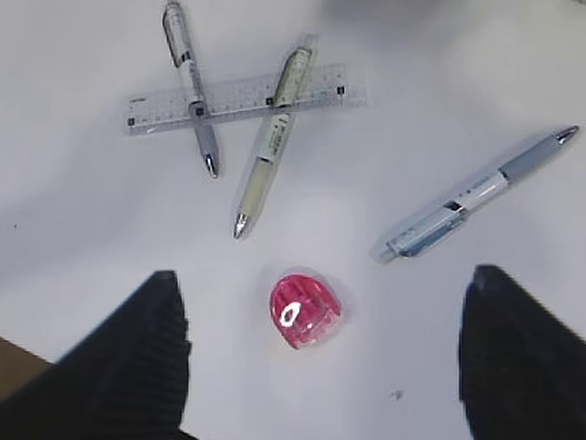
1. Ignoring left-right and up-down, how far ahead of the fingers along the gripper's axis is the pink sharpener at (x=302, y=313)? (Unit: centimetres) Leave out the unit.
22.7
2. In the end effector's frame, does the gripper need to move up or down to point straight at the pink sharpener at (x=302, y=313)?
down
